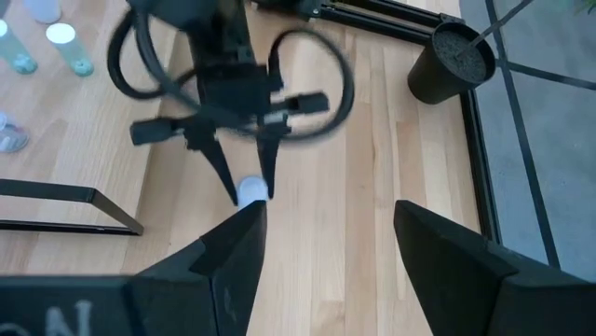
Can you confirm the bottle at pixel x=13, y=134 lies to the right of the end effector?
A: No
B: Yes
A

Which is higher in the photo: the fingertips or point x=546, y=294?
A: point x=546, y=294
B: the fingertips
B

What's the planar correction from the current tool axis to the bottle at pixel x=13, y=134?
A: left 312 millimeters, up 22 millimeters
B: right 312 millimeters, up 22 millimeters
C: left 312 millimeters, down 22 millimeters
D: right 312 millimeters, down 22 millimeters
C

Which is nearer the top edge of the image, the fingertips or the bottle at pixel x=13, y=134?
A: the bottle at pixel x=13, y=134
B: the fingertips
A

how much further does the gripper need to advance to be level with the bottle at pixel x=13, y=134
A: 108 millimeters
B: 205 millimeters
B

